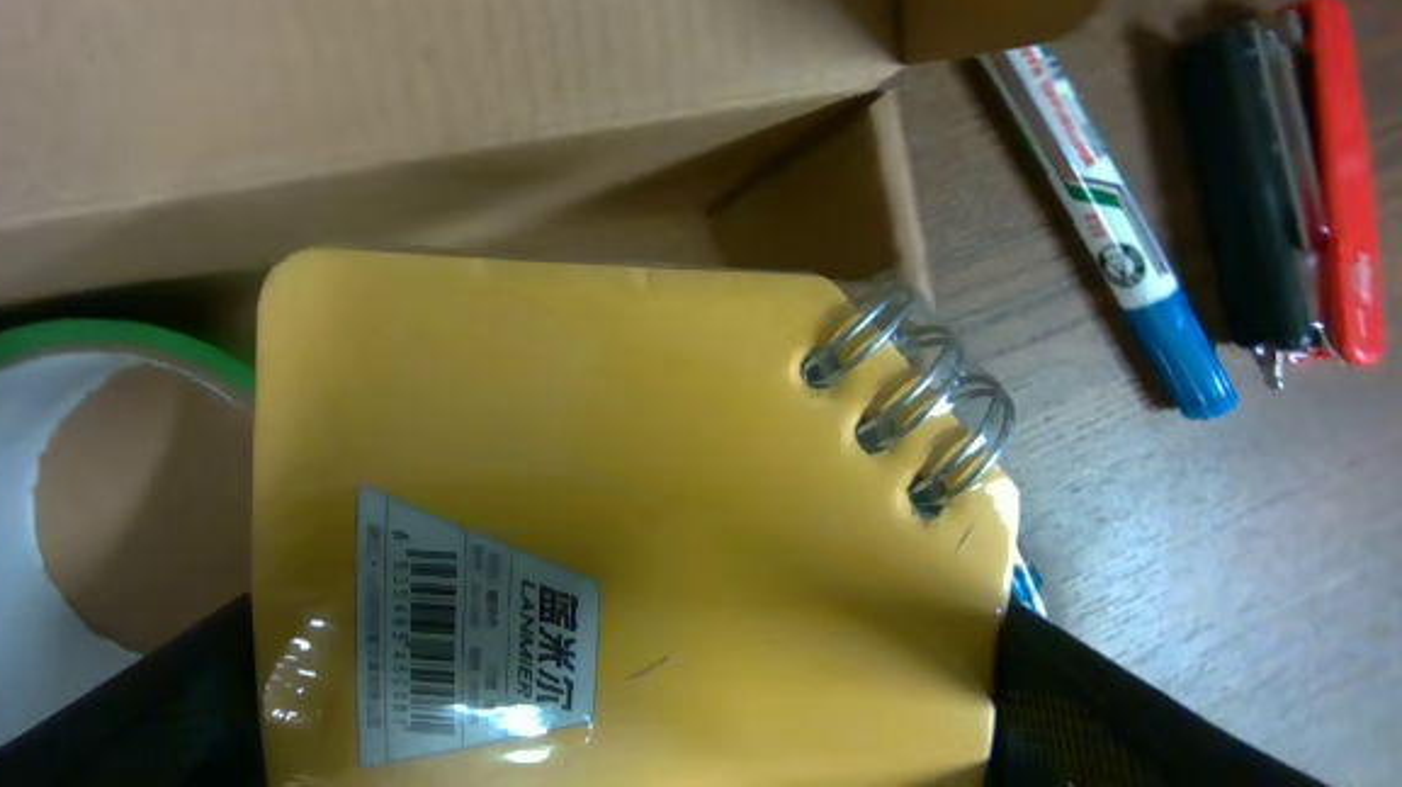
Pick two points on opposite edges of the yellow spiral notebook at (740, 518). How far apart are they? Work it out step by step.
Actual size ≈ 7.8 cm
Edge pixels: (253, 518), (1019, 518)
Size in the image = 1019 − 253 = 766 px
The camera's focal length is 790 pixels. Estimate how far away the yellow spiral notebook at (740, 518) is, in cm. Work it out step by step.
Distance from the camera = focal length × actual size ÷ size in the image = 790 × 7.8 ÷ 766 = 8.0 cm
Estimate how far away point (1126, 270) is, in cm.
21.4
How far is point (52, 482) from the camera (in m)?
0.185
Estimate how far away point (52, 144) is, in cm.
9.5
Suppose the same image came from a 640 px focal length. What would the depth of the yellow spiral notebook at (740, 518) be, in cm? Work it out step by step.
Distance from the camera = focal length × actual size ÷ size in the image = 640 × 7.8 ÷ 766 = 6.5 cm
